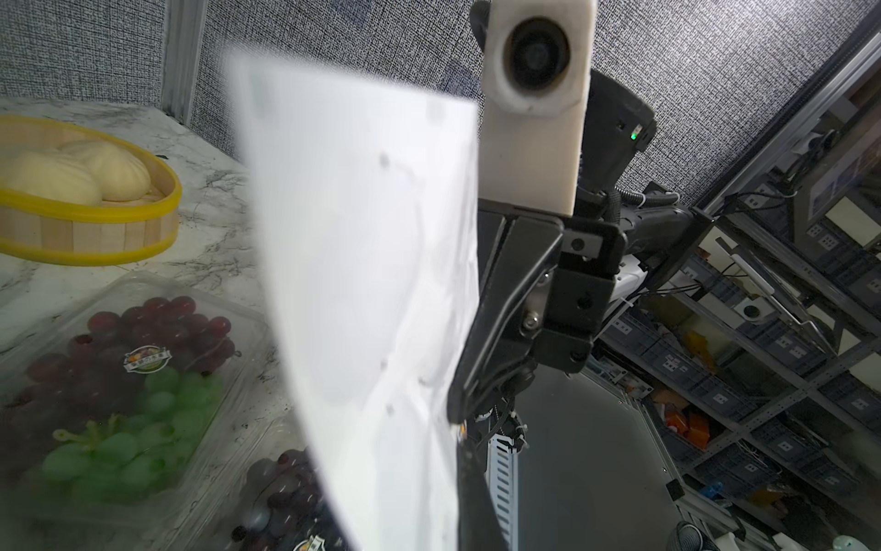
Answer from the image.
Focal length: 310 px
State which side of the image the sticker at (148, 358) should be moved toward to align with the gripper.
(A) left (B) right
(B)
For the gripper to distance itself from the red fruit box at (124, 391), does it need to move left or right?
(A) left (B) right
(B)
